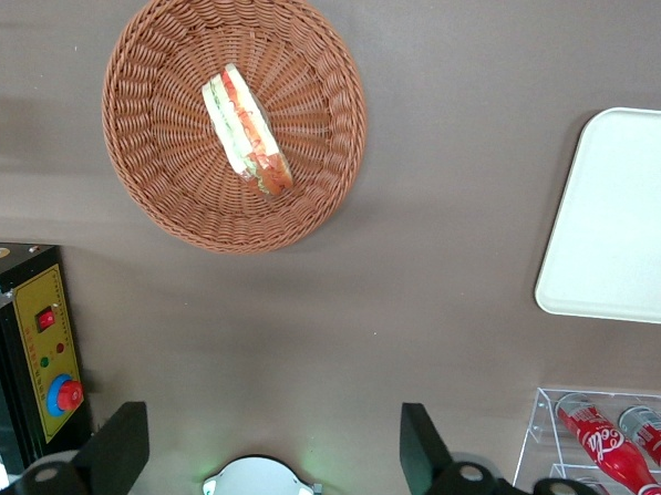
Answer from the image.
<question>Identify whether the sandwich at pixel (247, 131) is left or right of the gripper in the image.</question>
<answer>Left</answer>
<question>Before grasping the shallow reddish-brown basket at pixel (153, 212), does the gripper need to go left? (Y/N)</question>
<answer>Y</answer>
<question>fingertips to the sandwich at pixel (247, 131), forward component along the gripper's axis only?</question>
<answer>29.9 centimeters</answer>
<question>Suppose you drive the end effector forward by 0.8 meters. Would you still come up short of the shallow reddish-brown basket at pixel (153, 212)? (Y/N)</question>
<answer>N</answer>
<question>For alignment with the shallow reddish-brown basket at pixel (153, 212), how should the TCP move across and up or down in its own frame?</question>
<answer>Left by 17.3 centimeters, then up by 6.4 centimeters</answer>
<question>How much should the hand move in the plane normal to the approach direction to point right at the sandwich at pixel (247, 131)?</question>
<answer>Left by 4.9 centimeters, then up by 14.7 centimeters</answer>
